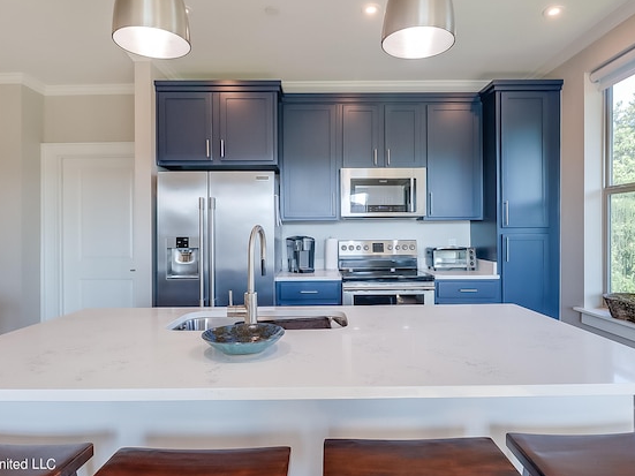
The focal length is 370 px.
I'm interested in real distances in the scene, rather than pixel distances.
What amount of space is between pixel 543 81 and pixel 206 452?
11.1ft

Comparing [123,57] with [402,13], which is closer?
[402,13]

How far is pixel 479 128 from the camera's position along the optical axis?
3.22 m

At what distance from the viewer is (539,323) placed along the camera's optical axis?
143 cm

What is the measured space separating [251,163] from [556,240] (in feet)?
8.27

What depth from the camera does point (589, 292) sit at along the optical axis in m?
2.68

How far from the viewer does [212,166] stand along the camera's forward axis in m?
3.09

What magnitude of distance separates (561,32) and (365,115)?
1483mm

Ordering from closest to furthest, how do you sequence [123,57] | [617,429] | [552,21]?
[617,429] < [552,21] < [123,57]

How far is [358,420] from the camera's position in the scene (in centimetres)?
112

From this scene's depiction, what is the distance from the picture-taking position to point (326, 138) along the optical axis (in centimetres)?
323

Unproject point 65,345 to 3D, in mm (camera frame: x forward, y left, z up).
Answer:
(1195, 801, -341)

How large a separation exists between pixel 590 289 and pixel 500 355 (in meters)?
2.19

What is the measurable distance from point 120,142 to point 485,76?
337cm

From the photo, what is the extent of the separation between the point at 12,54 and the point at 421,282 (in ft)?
12.0

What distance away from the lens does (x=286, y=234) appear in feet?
11.7

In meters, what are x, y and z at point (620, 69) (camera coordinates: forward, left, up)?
(2.43, -2.00, 1.11)

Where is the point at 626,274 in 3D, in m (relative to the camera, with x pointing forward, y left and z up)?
(2.47, -2.08, -0.25)

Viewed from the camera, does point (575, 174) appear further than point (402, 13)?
Yes

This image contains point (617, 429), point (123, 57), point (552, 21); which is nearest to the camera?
point (617, 429)

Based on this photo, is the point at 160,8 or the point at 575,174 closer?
the point at 160,8

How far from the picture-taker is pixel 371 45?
2.73 m

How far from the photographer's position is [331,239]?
344 centimetres
